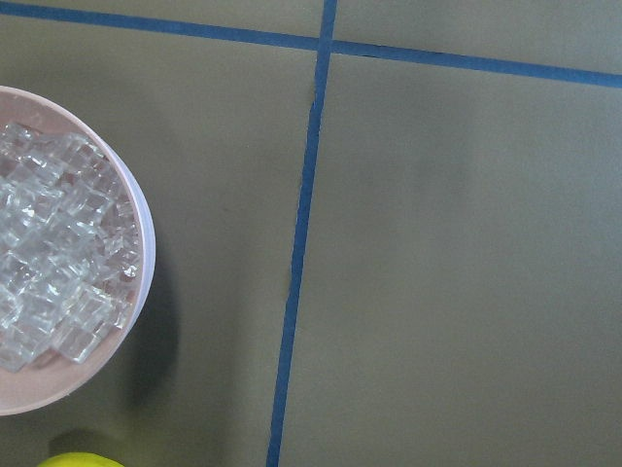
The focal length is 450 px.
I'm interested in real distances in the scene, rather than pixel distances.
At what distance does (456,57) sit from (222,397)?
33.3 cm

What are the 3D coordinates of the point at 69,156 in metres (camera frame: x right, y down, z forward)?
(-0.169, -0.053, 0.312)

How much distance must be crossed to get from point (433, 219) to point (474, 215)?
33 millimetres

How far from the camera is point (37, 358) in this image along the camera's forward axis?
320 mm

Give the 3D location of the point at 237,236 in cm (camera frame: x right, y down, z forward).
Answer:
(-6.0, 0.4, 36.5)

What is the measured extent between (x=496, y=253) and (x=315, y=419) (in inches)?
7.89

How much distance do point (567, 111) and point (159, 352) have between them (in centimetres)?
38.2

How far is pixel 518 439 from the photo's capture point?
0.37 m

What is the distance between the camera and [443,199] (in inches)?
14.24

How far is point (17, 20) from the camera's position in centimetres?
35.9

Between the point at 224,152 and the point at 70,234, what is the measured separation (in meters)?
0.13

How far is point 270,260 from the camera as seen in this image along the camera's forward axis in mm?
365

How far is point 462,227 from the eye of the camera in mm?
362

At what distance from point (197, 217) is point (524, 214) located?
0.864 feet

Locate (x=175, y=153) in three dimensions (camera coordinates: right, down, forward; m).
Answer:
(-0.110, -0.063, 0.362)

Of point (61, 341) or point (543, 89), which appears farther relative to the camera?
point (543, 89)

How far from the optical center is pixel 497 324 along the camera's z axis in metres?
0.37

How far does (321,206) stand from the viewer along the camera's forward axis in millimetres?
363

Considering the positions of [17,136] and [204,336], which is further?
[204,336]

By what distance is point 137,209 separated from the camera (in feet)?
0.90
